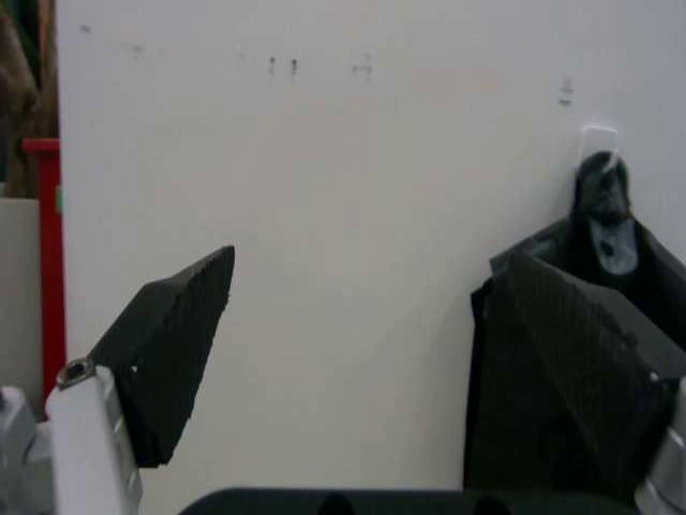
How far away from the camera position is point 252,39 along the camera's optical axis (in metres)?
0.470

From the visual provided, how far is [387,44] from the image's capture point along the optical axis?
1.536ft

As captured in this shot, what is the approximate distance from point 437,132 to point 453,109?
1.22 inches

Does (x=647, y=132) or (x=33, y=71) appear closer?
(x=647, y=132)

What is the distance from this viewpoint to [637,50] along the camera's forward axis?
460mm

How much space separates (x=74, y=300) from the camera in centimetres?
51.0

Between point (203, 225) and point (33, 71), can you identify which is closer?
point (203, 225)

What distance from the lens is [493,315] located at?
0.457 meters

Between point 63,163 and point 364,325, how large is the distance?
46.5 centimetres

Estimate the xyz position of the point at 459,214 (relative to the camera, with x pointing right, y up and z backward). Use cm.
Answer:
(16.5, 4.9, -48.7)

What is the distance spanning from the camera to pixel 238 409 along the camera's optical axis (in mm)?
520

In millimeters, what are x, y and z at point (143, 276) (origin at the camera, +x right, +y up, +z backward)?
(-292, -17, -504)

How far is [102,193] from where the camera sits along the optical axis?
0.494m

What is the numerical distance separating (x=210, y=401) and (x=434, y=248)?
372 millimetres

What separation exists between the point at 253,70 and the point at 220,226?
6.68 inches

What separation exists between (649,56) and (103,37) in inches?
29.12

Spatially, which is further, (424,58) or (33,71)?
(33,71)

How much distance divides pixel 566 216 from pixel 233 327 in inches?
19.03

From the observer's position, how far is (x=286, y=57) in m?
0.472

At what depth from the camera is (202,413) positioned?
1.709 ft

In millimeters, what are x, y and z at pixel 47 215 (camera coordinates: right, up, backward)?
(-514, 59, -597)
